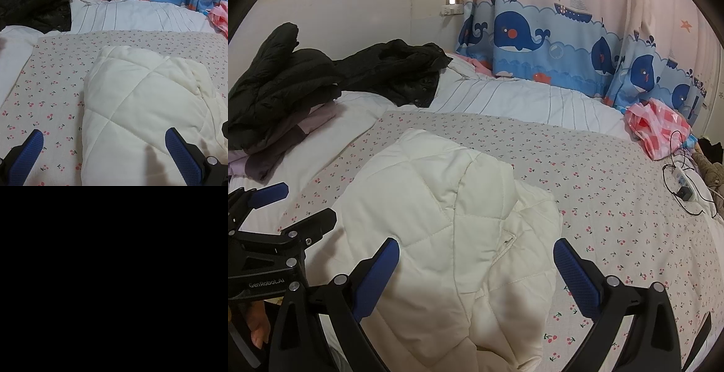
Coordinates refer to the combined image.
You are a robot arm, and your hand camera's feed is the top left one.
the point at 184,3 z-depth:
35.2 inches
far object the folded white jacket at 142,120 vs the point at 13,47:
the point at 13,47
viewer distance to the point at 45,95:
13.0 inches
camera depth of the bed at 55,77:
14.9 inches
